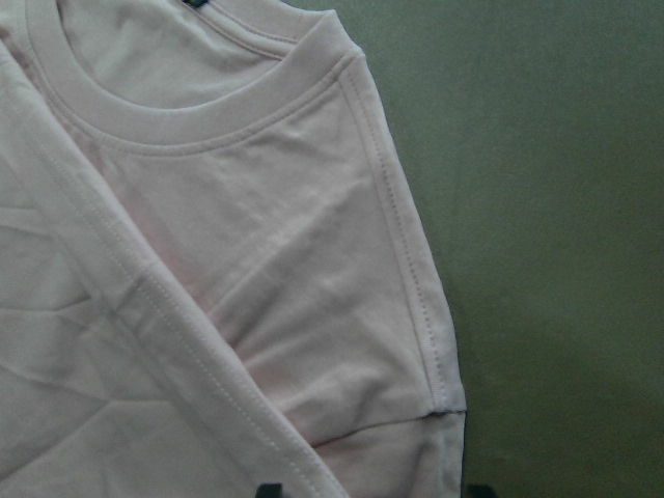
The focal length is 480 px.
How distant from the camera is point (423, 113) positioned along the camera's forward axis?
0.179 metres

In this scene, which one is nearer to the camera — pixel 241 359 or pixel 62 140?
pixel 241 359

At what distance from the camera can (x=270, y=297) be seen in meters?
0.176

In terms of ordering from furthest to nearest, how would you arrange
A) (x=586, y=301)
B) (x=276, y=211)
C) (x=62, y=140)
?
1. (x=62, y=140)
2. (x=276, y=211)
3. (x=586, y=301)

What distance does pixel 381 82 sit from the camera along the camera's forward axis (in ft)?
0.606

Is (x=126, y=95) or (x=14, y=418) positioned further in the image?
(x=126, y=95)

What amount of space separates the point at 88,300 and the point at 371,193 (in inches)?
4.67

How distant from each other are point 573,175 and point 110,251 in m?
0.172

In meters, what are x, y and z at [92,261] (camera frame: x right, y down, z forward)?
(-0.095, 0.006, 0.189)

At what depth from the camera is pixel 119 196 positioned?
0.198 m

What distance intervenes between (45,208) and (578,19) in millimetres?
222

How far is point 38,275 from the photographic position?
0.197 m

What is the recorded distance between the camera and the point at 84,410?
181 millimetres

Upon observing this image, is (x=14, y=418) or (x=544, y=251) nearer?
(x=544, y=251)

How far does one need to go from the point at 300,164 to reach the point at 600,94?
11.0 cm

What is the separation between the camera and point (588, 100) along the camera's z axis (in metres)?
0.168

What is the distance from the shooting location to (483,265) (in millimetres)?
164

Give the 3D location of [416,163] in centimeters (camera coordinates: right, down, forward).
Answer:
(3.0, -3.1, 17.6)

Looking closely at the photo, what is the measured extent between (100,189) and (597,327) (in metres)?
0.190

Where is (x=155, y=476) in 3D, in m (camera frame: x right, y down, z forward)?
(-0.063, 0.082, 0.170)

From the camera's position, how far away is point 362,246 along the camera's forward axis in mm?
173

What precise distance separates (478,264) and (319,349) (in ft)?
0.205

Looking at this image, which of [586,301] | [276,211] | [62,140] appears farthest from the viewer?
[62,140]
